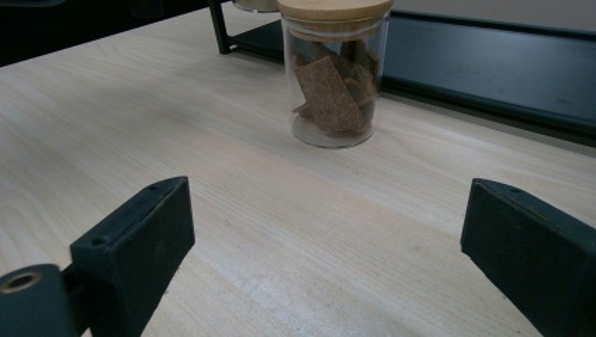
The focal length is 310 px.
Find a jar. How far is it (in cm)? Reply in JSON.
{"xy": [333, 28], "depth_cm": 16.2}
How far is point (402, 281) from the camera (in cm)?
13.4
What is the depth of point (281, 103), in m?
0.264
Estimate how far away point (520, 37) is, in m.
0.325
